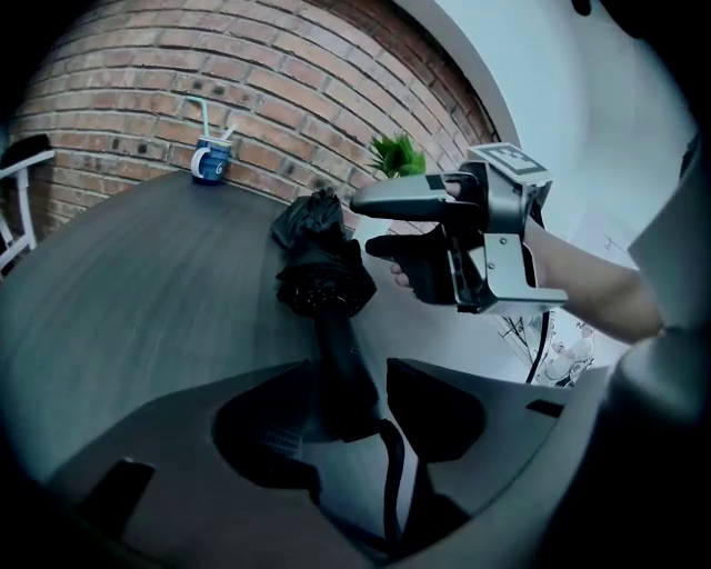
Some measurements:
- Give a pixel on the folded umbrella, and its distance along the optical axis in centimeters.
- (323, 279), 14.3 centimetres
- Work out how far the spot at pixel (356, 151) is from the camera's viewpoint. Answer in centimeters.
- 39.8 centimetres
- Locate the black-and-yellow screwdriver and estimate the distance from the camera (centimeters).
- no black-and-yellow screwdriver visible
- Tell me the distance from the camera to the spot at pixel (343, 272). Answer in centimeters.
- 14.5 centimetres
